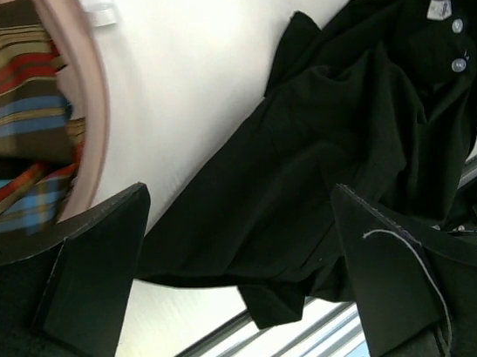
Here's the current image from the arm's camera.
Ignoring the half of the frame that the pale button at 459,64 is missing from, which half remains to look at, left or right? Return JSON.
Answer: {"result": "right"}
Gripper shoves the pale button at 459,64 sideways, camera view: which way does it go, left or right? Return JSON.
Answer: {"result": "right"}
Stitching this image onto the left end of a panorama, would the plaid shirt at 17,108 sit nearer the stitch line than the far edge? Return JSON.
Answer: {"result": "no"}
